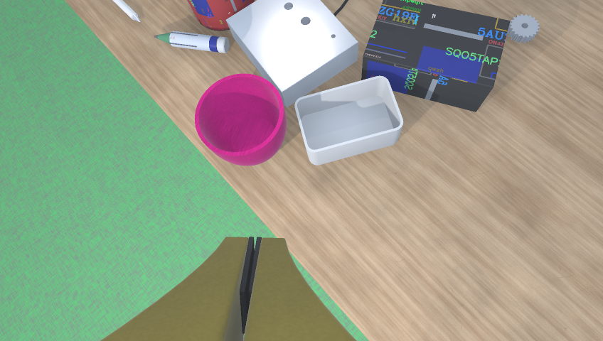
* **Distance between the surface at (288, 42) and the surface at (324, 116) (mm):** 85
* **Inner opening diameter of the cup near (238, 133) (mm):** 74
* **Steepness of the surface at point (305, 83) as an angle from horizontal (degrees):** 90
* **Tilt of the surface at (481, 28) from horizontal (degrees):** 0
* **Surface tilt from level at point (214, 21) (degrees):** 90
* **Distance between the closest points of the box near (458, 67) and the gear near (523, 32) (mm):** 26
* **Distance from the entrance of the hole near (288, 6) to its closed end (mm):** 7
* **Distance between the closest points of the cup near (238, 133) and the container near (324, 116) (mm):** 10
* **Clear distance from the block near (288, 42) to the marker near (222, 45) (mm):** 7
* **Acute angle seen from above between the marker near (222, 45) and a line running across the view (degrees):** 12
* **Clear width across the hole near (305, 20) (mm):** 11
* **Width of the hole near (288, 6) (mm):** 10
